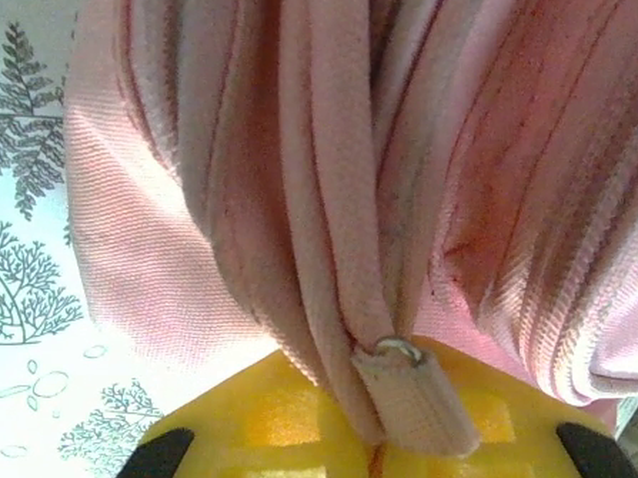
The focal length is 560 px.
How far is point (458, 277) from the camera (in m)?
0.10
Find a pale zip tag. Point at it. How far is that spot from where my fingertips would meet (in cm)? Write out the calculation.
Where the fingertips would meet: at (375, 362), depth ≈ 9.4 cm
Pale zip tag: at (420, 404), depth ≈ 6.6 cm
Forward = object depth - fingertip depth = 6.6 - 9.4 = -2.8 cm
Right of the fingertips ≈ 0.5 cm
Down from the fingertips ≈ -0.5 cm
Distance = √(forward² + right² + down²) = √((-2.8)² + 0.5² + (-0.5)²) = 2.9 cm
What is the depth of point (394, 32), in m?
0.08
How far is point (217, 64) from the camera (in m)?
0.08
